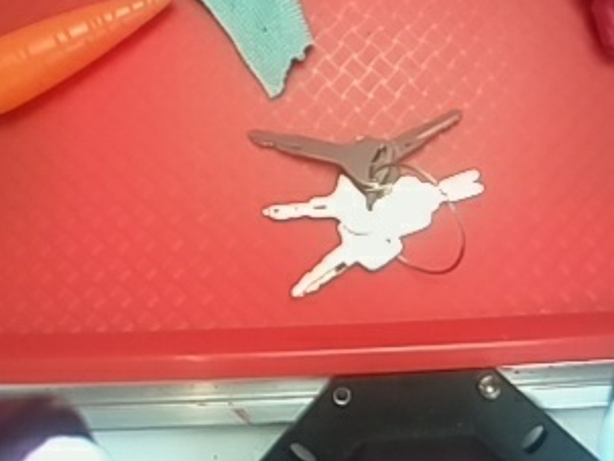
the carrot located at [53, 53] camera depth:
27.8 cm
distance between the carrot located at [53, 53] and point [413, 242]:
16.8 cm
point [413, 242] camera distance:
28.3 cm
